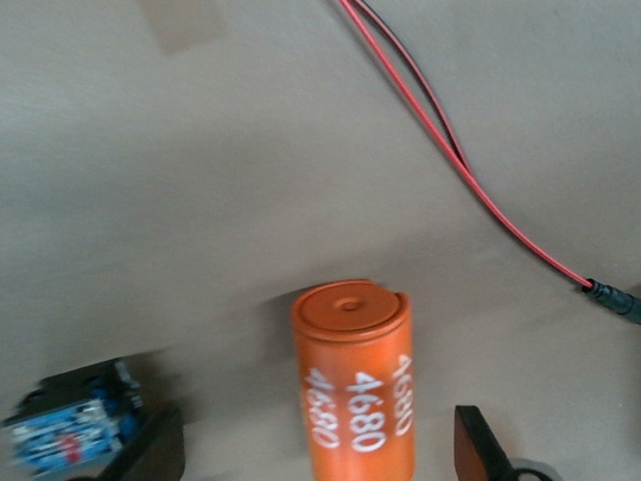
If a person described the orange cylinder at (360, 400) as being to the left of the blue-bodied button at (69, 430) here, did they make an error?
yes
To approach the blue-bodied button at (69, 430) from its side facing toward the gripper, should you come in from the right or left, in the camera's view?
right
